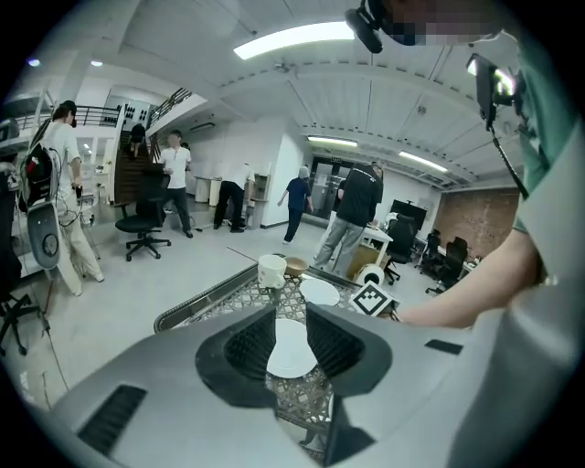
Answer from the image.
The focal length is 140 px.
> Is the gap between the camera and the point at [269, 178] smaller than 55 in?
No.
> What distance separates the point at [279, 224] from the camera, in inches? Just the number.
160.1
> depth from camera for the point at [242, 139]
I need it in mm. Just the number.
3108
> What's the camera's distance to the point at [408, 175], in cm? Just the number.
358.9
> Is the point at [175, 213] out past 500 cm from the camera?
No.
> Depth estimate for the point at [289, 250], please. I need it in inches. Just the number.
97.8
